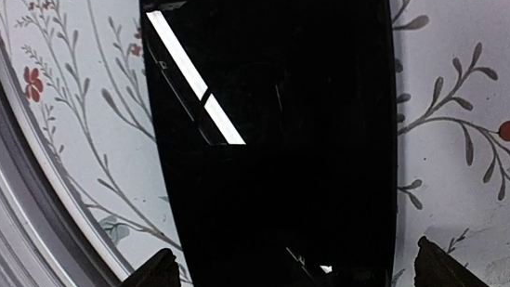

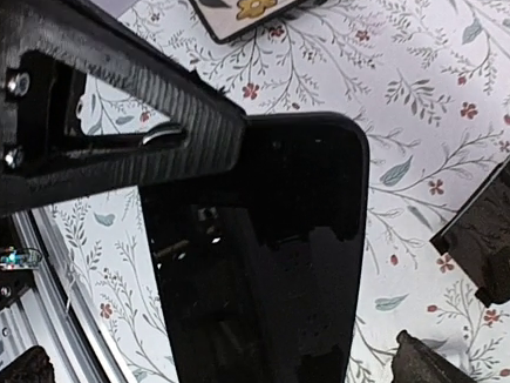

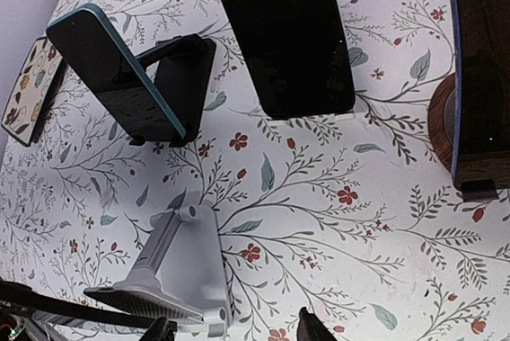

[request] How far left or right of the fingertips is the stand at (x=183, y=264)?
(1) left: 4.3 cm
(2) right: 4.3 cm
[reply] (1)
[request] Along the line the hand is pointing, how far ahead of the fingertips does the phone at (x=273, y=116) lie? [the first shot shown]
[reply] 1.6 cm.
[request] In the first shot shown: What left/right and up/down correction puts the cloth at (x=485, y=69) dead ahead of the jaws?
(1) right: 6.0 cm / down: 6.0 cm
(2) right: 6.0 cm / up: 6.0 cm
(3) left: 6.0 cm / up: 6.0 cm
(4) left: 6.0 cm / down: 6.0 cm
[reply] (2)
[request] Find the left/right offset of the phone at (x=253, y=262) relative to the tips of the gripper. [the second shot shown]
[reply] Right: 1.0 cm.
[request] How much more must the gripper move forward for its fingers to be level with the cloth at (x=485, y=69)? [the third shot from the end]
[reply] 2.2 cm.
